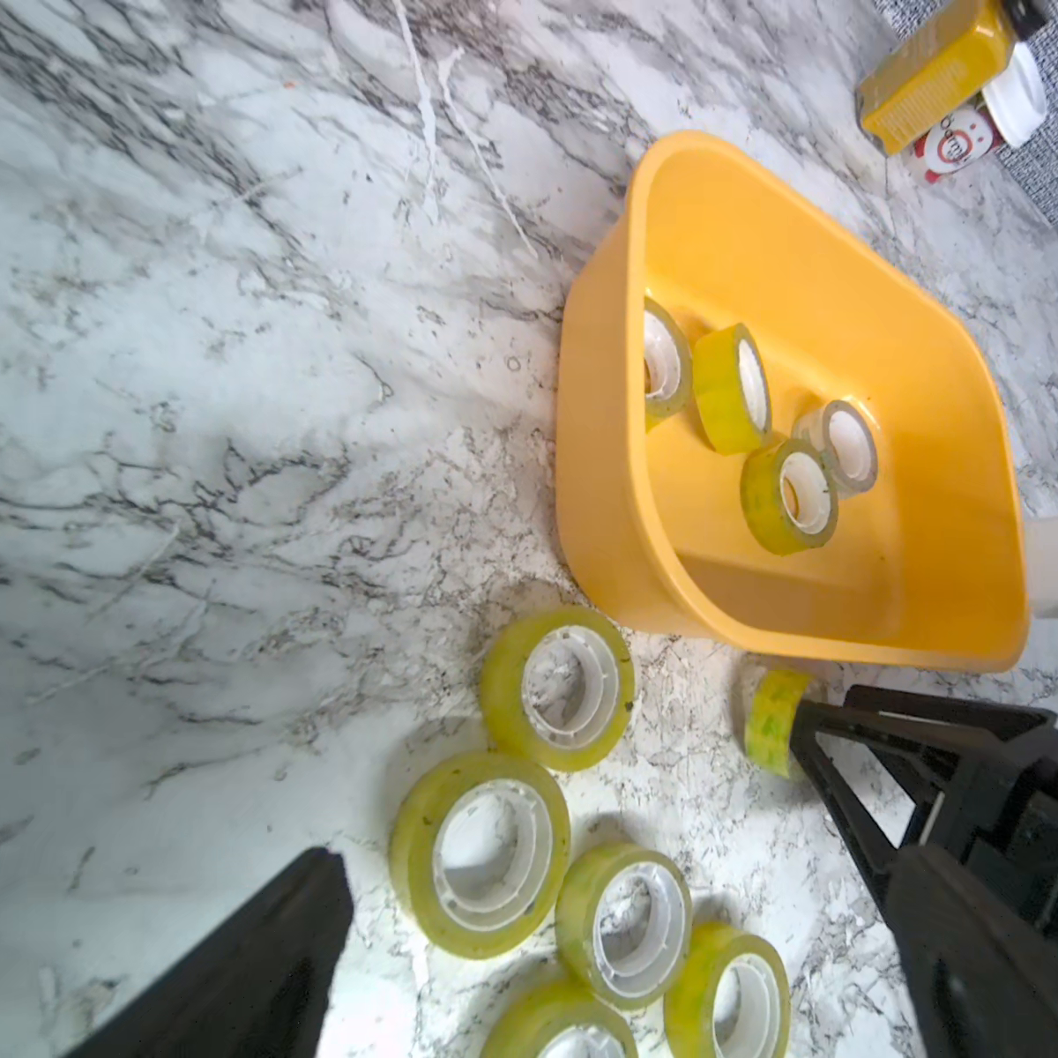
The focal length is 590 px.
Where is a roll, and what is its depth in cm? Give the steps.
Pixel: (482, 817)
Endpoints: (394, 828), (561, 878)
Size in the image = √((561 − 394)² + (878 − 828)²) = 174 px
Actual size ≈ 4.9 cm
Depth = focal length × actual size ÷ size in the image = 590 × 4.9 ÷ 174 = 16.6 cm
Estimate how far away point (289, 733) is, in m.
0.15
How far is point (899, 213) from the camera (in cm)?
41.5
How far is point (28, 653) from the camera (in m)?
0.12
